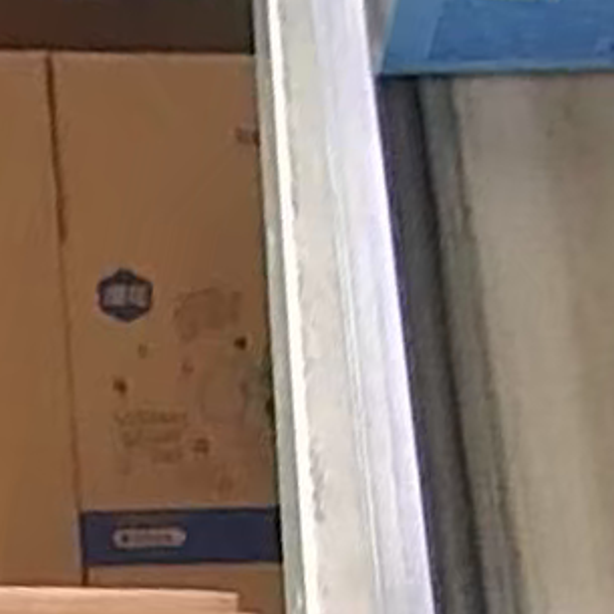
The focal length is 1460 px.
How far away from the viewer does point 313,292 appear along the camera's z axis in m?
0.455

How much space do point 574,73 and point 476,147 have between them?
4.6cm

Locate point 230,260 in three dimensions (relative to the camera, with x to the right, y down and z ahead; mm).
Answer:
(-55, -33, 1060)

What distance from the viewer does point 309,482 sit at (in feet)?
1.388

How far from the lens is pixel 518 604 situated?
0.403 metres

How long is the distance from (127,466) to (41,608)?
0.699m

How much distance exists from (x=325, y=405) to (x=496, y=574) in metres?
0.070

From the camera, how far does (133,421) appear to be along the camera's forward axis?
111.7 centimetres

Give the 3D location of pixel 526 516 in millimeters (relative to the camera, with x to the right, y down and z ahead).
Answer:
(63, 60, 417)

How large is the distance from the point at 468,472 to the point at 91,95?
65.2cm

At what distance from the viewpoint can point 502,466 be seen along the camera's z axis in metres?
0.424

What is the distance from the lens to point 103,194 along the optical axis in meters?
1.050

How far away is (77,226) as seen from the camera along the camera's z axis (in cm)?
105.9

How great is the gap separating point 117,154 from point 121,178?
1.8 cm

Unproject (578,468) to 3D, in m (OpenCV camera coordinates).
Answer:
(0.080, 0.047, 0.426)

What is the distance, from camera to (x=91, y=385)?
43.60 inches

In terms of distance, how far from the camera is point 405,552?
1.178 feet
